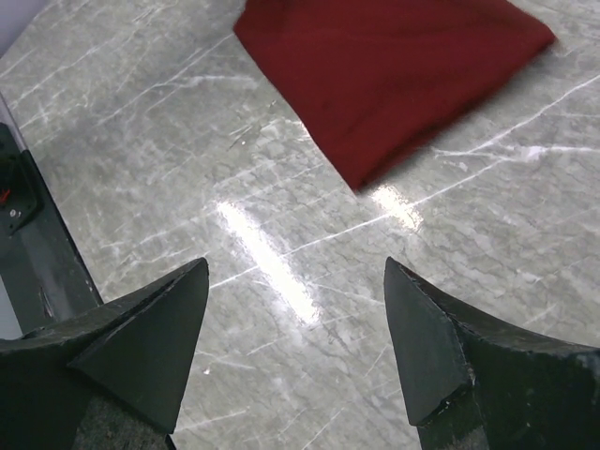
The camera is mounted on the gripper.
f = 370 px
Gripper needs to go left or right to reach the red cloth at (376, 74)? right
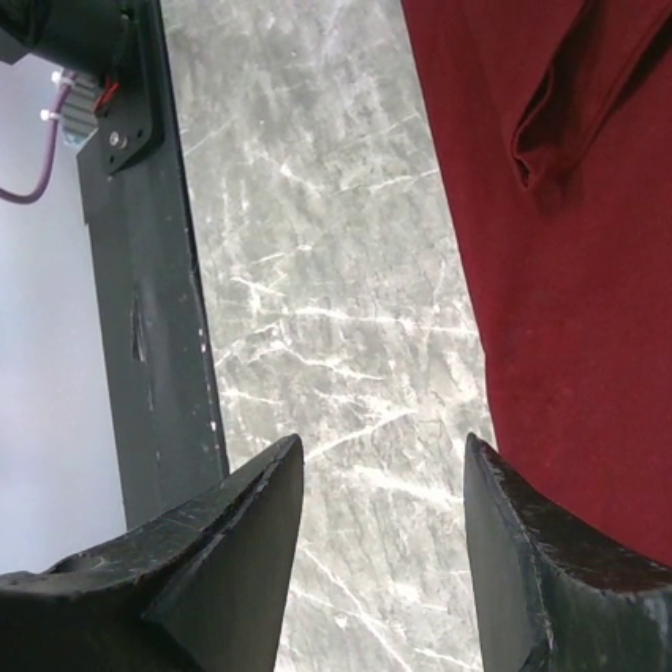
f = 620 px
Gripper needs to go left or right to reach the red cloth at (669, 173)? right
